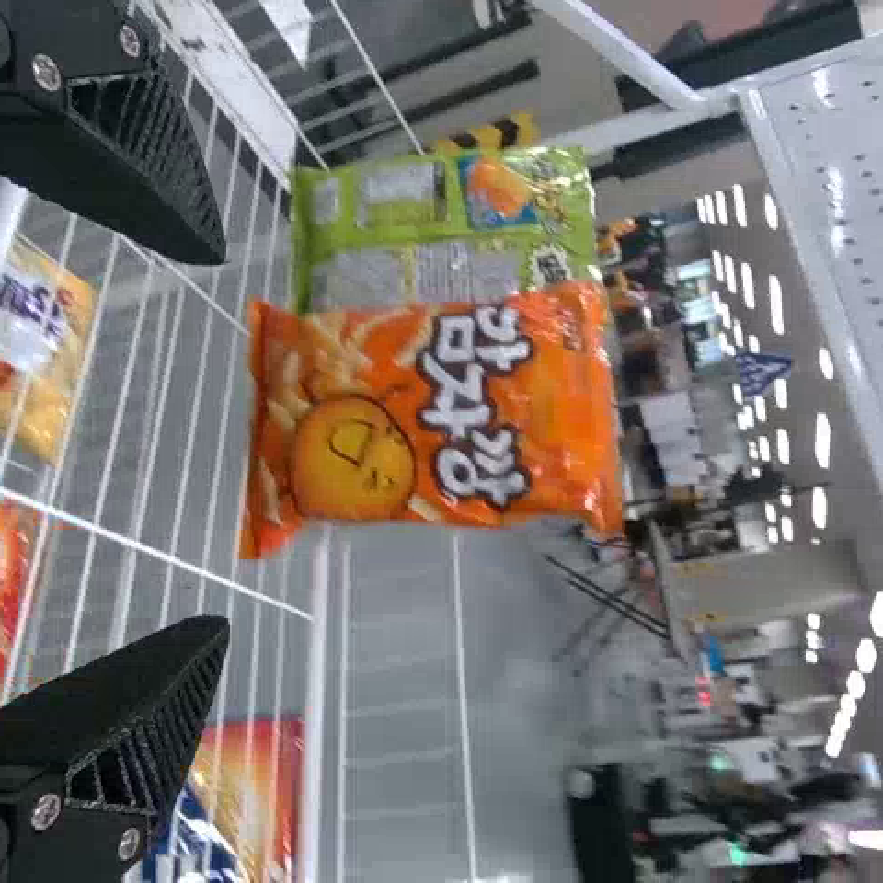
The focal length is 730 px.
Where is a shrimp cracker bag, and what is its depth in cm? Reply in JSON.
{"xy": [453, 412], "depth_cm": 41.8}
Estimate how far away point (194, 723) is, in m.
0.141
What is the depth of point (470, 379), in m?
0.424
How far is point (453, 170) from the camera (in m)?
0.520
